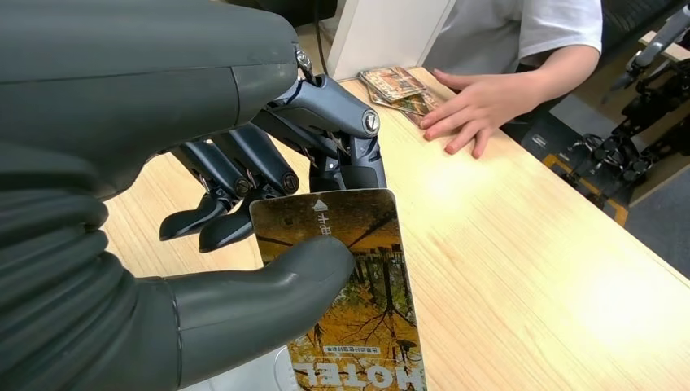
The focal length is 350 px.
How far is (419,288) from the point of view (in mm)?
281

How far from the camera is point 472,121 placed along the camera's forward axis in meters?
0.442

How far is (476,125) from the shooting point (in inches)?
17.38

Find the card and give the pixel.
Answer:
(374, 305)

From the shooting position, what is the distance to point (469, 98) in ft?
1.429

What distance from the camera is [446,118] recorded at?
1.443 feet

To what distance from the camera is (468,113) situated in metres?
0.437
